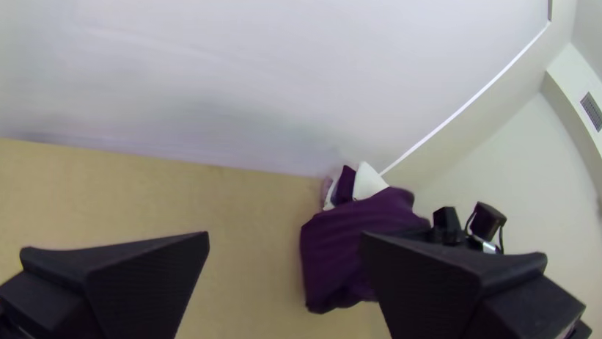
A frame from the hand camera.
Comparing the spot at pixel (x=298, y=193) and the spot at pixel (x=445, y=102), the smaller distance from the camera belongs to the spot at pixel (x=298, y=193).
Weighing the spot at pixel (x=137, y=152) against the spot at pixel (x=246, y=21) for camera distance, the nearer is the spot at pixel (x=246, y=21).
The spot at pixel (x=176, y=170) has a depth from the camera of 0.50 meters.
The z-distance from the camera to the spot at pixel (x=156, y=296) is 0.06 meters.
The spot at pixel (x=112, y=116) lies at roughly 0.43 meters from the camera.
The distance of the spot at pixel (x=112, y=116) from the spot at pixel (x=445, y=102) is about 1.09 meters.
